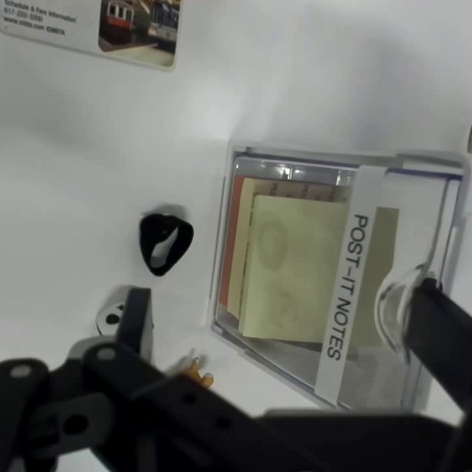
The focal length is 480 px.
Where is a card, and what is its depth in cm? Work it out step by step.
Pixel: (125, 30)
Edges: (8, 34), (177, 34)
Apparent size = 177 - 8 = 169 px
Real size ≈ 7.9 cm
Depth = focal length × real size / apparent size = 480 × 7.9 / 169 = 22.4 cm
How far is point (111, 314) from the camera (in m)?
0.25
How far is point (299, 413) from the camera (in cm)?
9.8
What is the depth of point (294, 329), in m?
0.22
